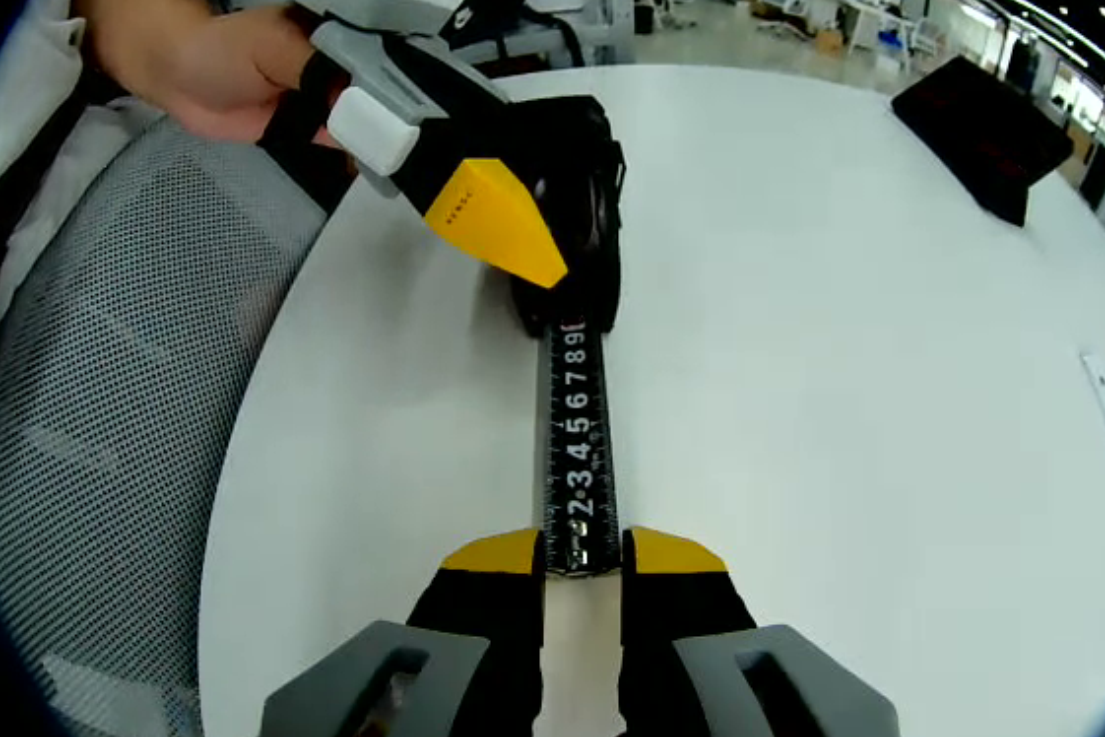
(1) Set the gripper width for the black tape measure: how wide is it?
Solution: Roughly 2 centimeters.
